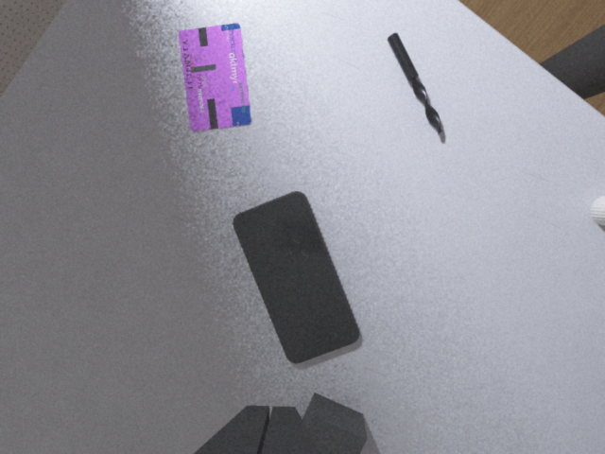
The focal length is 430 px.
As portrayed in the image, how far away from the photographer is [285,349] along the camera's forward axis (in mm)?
382

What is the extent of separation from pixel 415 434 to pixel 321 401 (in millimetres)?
92

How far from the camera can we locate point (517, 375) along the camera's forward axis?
0.38 meters

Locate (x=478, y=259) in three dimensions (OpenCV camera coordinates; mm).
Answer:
(152, 28, 375)

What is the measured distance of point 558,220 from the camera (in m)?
0.37

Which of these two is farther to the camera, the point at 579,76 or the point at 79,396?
the point at 579,76

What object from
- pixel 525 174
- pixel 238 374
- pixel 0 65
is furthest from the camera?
pixel 0 65

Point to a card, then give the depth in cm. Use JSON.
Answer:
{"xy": [215, 77], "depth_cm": 37.5}

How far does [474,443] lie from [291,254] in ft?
0.77

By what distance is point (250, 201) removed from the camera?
0.38m

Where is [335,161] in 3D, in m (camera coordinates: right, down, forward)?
(0.028, -0.057, 0.375)

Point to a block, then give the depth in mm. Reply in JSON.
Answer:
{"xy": [335, 427], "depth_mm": 352}

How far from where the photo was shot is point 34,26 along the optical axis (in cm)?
63.3

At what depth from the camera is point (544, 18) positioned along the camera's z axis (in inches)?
48.83

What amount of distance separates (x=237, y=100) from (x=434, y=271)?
226mm

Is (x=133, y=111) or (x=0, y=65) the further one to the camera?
(x=0, y=65)

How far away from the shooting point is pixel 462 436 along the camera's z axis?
0.39m

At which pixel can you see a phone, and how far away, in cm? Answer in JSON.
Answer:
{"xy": [296, 277], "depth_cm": 37.7}

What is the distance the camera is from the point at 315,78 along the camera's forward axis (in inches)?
14.60

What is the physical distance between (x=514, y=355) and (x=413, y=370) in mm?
89
